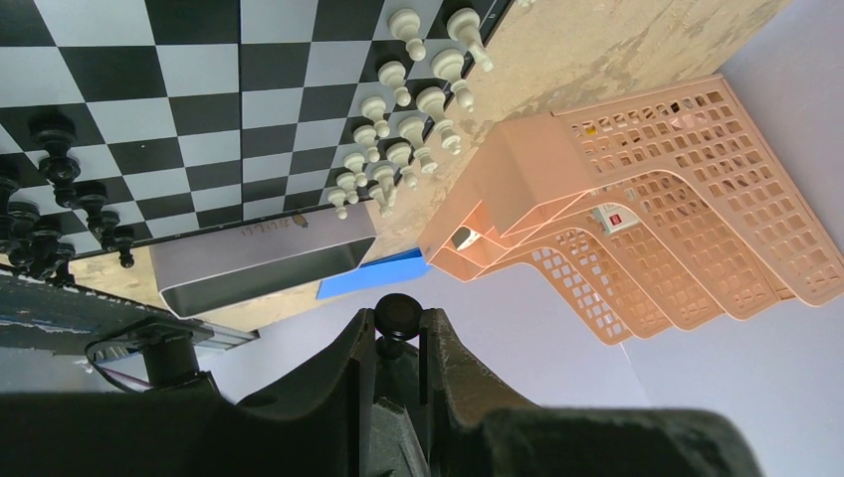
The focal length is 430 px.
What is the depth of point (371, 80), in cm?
24.6
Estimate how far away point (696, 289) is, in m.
0.598
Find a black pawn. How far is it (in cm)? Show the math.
Pixel: (54, 131)
Endpoints: (50, 117), (65, 207)
Apparent size = √((65 - 50)² + (207 - 117)²) = 91 px
Actual size ≈ 4.4 cm
Distance from the camera = focal length × actual size / apparent size = 430 × 4.4 / 91 = 20.8 cm
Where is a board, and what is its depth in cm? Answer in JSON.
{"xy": [209, 89], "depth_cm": 20.4}
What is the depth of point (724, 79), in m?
0.502
